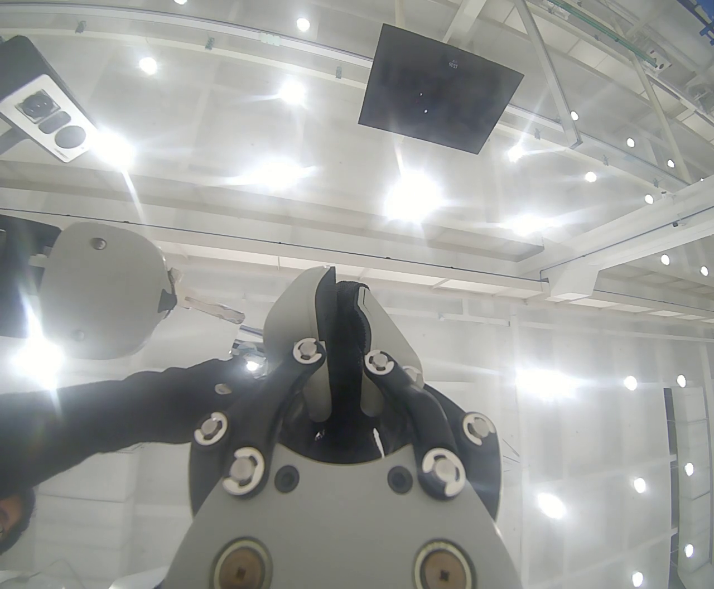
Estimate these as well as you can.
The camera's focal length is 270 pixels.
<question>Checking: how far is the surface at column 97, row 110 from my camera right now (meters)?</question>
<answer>3.793 m</answer>
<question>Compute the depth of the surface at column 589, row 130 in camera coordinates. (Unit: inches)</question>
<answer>172.5 in</answer>
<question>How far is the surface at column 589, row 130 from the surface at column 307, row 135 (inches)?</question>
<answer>196.7 in</answer>
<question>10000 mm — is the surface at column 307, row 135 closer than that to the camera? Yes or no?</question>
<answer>yes</answer>
